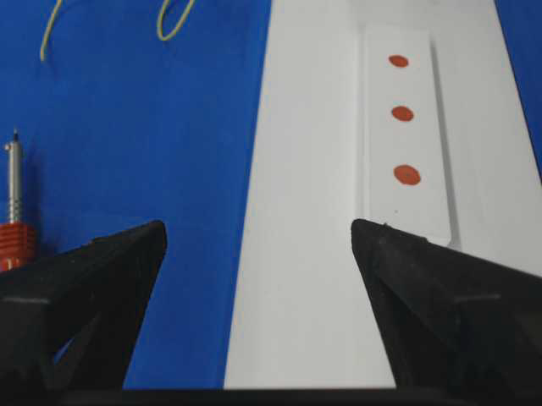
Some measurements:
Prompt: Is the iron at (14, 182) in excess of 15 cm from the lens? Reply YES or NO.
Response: YES

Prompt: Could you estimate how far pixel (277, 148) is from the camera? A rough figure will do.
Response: around 42 cm

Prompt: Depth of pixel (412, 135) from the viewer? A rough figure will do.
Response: around 41 cm

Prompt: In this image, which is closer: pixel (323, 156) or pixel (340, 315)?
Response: pixel (340, 315)

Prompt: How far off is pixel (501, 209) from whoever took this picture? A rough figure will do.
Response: around 40 cm

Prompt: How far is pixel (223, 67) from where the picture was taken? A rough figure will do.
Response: around 47 cm

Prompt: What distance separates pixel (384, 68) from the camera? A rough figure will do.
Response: around 45 cm

